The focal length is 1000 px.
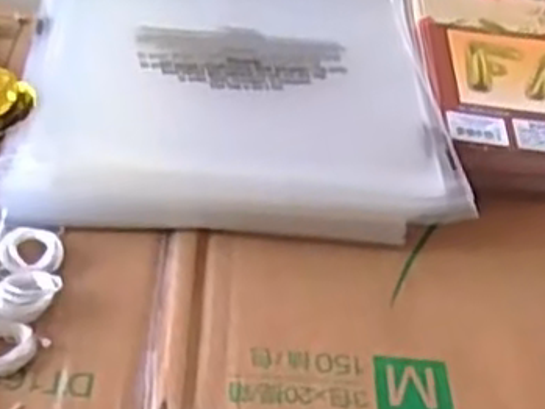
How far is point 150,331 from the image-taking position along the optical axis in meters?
0.456

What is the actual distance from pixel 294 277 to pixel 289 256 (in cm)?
1.4

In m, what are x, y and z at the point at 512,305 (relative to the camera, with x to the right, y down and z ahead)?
(0.117, 0.049, 0.486)

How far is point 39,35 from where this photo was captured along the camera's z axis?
59.4 cm

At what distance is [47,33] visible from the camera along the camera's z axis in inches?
23.40

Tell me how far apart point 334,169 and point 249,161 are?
44 millimetres

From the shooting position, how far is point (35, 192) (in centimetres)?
46.3

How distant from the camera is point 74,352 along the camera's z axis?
44.2 centimetres

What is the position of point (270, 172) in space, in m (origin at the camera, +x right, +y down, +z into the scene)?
(-0.001, -0.016, 0.510)

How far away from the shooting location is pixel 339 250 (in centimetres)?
50.1

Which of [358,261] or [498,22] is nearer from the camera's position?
[358,261]

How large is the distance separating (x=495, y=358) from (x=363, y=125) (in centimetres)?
14.7

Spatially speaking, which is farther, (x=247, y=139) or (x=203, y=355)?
(x=247, y=139)

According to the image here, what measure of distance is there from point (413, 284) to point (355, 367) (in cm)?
6.3

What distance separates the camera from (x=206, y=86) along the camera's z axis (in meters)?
0.551

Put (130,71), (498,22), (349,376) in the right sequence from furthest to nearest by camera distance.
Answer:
(498,22) > (130,71) > (349,376)

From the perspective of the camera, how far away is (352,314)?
472 millimetres

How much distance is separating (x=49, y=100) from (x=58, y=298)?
12.5 cm

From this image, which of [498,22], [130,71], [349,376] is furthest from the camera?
[498,22]

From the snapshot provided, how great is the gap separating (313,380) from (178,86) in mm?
191

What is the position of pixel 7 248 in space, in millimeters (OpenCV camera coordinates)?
(-126, 21, 470)

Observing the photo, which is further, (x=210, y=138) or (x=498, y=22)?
(x=498, y=22)

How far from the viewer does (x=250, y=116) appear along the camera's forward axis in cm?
53.8
